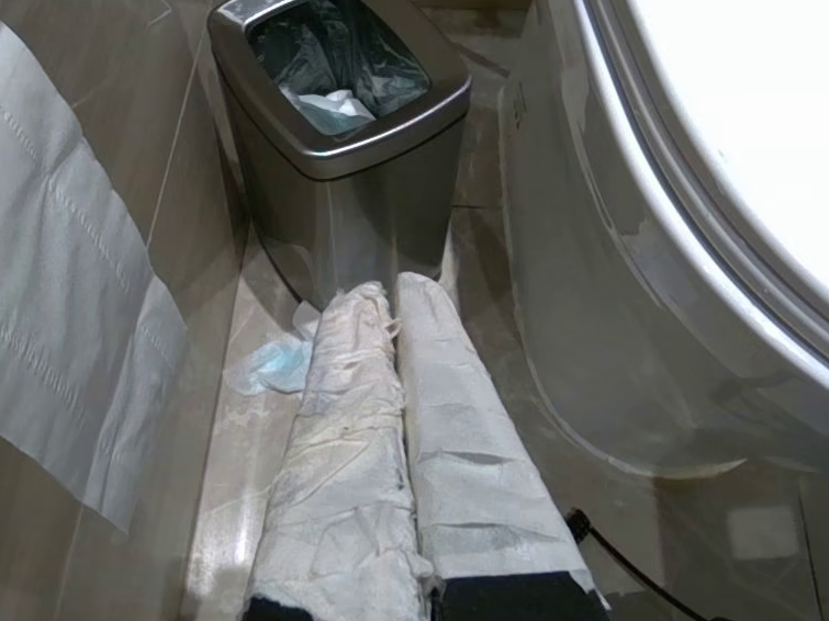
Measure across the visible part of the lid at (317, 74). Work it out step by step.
Real span: about 18.5 cm
Opposite edges: (248, 114), (424, 15)
Span in pixels = sqrt((424 - 248)^2 + (114 - 15)^2) = 202 px
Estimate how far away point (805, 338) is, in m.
0.332
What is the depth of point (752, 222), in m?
0.333
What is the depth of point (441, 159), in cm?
64.2
